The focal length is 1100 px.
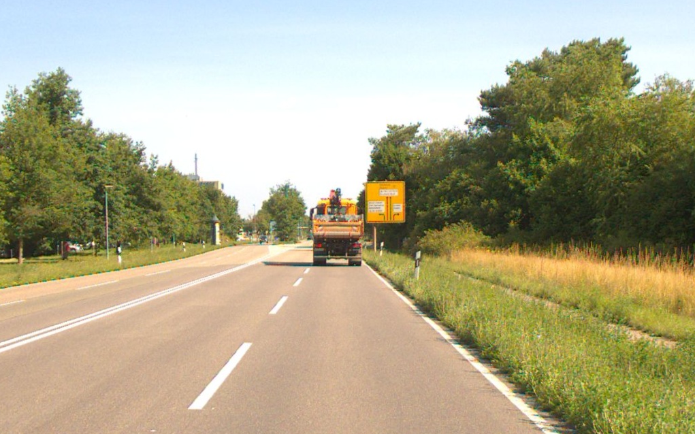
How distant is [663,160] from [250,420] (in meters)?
53.7

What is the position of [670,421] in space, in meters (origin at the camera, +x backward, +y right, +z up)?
(-7.14, 2.11, -1.28)

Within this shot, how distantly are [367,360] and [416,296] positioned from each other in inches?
494

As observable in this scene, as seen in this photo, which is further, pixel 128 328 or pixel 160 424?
pixel 128 328

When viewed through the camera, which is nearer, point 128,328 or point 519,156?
point 128,328

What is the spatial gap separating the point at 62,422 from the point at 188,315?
37.4 feet

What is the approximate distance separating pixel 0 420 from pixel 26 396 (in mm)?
1339

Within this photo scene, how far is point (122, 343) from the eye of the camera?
15.1m

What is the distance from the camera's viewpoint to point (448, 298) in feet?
67.1

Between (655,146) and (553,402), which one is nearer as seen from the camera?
(553,402)

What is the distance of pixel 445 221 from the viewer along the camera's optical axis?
7933cm

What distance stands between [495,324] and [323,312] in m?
7.89

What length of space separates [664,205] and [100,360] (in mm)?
45777

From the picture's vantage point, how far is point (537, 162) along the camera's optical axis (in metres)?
73.5

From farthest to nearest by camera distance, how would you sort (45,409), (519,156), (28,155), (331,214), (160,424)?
(519,156) > (28,155) > (331,214) > (45,409) > (160,424)

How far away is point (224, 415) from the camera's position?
9232 mm

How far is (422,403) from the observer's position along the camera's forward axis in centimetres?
1021

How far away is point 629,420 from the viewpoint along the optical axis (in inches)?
317

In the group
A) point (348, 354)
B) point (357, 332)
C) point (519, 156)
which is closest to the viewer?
point (348, 354)

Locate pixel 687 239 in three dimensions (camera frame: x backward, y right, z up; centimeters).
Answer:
(-5430, 1690, -107)

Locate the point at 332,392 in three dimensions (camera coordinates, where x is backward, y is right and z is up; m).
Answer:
(-10.70, -0.15, -1.63)

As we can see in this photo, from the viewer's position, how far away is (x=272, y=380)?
11486 millimetres

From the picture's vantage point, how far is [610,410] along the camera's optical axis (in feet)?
26.9
